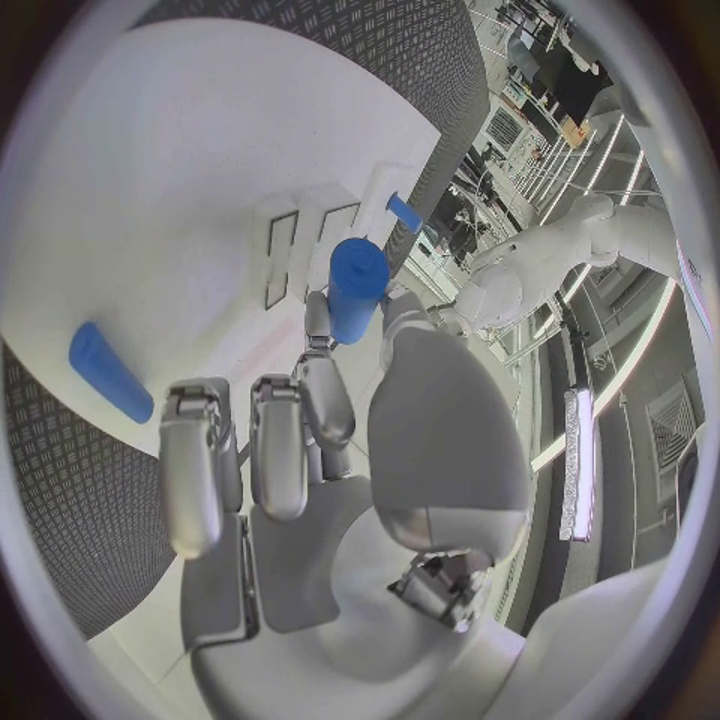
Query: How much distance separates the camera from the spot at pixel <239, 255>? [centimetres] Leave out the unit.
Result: 9.1
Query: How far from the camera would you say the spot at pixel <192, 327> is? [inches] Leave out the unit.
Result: 3.5
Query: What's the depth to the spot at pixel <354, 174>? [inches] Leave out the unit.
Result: 5.0
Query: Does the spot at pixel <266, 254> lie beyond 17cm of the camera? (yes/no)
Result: No.
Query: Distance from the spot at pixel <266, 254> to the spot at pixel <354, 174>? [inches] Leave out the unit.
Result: 3.4
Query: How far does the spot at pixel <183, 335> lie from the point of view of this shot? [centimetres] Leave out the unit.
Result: 8.5
